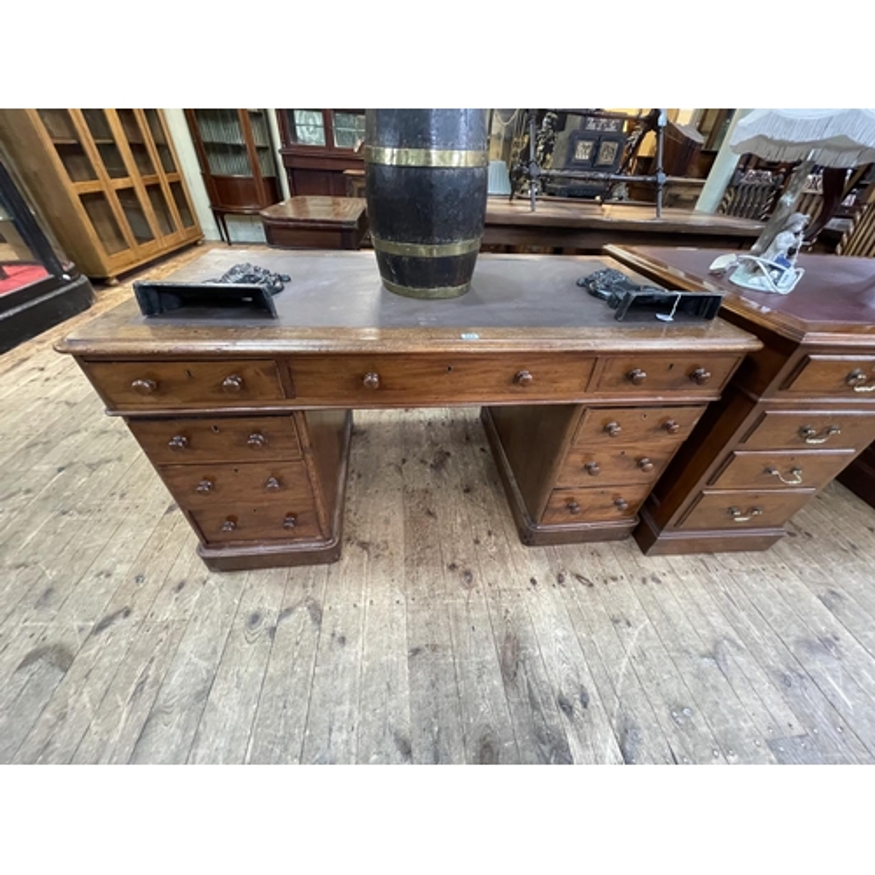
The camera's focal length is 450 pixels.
Query: Depth reading at the drawer front at 440,378 (inches)? A rough figure will do.
Result: The drawer front at 440,378 lies at roughly 42 inches from the camera.
Query: What size is the drawer front at 440,378 along its longest edge (inches)? A rough figure will do.
Result: The longest measurement of the drawer front at 440,378 is around 27 inches.
